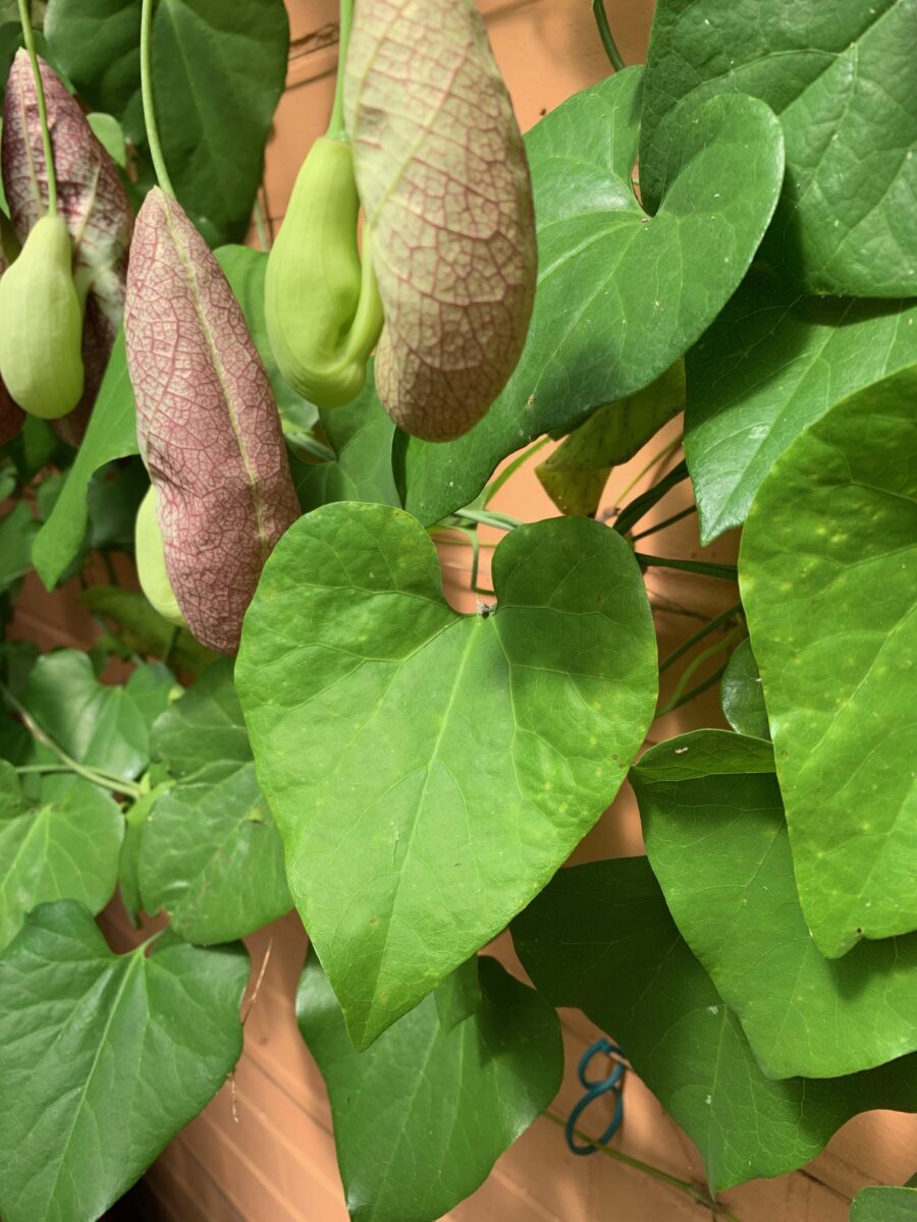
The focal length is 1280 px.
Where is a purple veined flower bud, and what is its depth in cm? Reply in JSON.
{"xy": [202, 426], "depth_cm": 27.4}
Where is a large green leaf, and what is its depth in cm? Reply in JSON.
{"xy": [434, 733], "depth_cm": 27.7}
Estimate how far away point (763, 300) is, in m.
0.253
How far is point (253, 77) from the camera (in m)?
0.405
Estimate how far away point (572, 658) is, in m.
0.270
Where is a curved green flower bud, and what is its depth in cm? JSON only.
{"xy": [323, 282], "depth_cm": 21.6}
